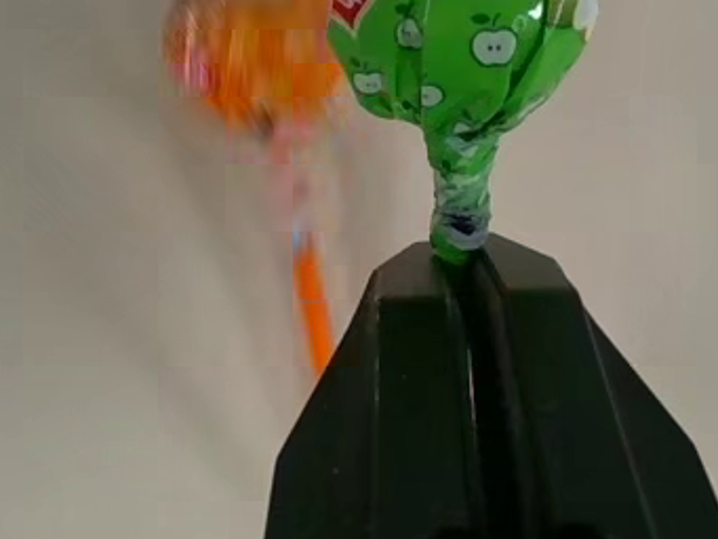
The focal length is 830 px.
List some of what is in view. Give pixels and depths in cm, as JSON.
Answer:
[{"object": "green lollipop", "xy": [466, 11], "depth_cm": 7.8}]

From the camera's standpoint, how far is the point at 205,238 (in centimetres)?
14.0

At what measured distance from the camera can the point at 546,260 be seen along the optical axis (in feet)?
0.285

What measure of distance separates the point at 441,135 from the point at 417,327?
21 millimetres

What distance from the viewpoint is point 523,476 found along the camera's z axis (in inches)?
2.55

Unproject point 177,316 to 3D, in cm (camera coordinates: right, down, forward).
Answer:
(-3.0, 0.8, 14.1)

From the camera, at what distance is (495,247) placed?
0.296 feet

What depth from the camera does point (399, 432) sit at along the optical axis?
6.5cm

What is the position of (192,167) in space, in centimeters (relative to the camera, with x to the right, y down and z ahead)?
(-2.7, -1.7, 13.9)

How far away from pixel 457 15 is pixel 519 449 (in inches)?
1.60

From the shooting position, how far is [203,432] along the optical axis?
0.463 feet

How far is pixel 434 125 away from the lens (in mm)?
84

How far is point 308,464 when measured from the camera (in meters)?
0.066
